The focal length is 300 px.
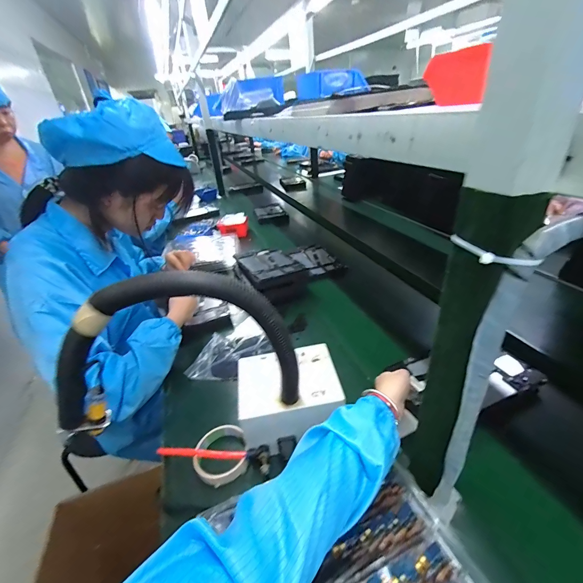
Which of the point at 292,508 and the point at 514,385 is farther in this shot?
the point at 514,385

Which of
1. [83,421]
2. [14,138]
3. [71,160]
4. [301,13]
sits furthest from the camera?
[301,13]

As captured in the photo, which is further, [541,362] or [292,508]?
[541,362]

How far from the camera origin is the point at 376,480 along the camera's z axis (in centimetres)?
31.9

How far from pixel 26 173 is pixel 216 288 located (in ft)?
5.222

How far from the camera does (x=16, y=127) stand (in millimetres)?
1217

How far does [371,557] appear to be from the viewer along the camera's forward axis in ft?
1.104

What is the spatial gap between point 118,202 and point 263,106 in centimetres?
90.4

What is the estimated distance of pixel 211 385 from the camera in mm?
810

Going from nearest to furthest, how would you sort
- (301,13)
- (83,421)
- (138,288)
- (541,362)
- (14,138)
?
(138,288) < (83,421) < (541,362) < (14,138) < (301,13)

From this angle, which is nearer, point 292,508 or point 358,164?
point 292,508

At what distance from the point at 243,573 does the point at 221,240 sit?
1136mm

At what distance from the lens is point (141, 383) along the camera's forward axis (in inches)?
23.35

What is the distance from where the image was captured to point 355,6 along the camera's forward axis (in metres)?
1.781

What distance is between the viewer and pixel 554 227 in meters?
0.208

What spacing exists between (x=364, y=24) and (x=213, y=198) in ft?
4.786

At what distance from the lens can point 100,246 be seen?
65.8 cm

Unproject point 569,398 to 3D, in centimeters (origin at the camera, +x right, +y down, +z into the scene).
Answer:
(72.1, 27.7, 78.2)

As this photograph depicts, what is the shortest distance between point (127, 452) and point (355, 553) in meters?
0.755

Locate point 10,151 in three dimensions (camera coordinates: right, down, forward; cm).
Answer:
(-132.3, -65.9, 142.2)

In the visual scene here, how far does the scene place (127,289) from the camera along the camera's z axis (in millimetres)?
300

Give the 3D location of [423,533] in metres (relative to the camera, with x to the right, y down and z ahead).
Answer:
(0.153, 0.280, 0.350)

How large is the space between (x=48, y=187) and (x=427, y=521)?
87.1cm
